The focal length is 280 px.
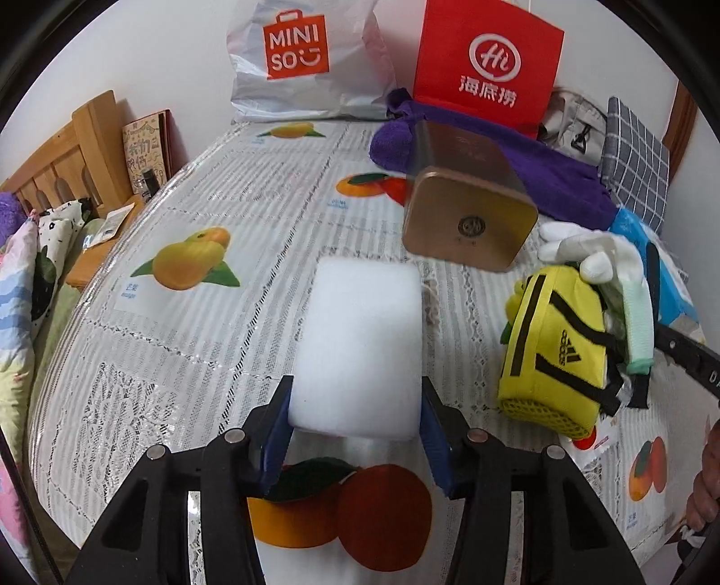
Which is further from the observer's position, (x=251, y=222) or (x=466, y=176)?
(x=251, y=222)

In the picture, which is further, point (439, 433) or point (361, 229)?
point (361, 229)

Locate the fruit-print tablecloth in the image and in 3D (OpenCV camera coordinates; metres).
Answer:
(179, 360), at (-0.094, 0.025, 0.126)

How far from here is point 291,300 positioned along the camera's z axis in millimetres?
153

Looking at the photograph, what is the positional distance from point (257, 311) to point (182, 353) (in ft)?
0.163

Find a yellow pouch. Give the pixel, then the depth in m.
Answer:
(553, 355), 0.121 m

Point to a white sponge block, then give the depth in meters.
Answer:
(364, 341), 0.108 meters

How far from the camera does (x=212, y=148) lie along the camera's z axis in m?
0.275

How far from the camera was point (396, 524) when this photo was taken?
0.304ft

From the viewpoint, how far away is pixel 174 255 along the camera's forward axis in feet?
0.549

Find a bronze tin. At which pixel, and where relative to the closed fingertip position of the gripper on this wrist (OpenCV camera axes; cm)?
(468, 216), offset (6.8, -9.3, 1.9)

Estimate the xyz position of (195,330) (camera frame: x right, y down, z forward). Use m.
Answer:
(-0.090, 0.010, 0.137)

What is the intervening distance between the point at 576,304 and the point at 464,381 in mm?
97

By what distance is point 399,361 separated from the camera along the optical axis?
0.341ft

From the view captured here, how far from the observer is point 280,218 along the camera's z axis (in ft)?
0.640

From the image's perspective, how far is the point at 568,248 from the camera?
15.0 centimetres

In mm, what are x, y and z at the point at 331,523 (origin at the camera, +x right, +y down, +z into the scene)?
(-10, 89, 92)

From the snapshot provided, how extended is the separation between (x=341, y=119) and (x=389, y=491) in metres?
0.424

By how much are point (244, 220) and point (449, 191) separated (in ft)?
0.487

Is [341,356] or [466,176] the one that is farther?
[466,176]

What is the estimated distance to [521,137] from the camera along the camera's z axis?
32.7cm
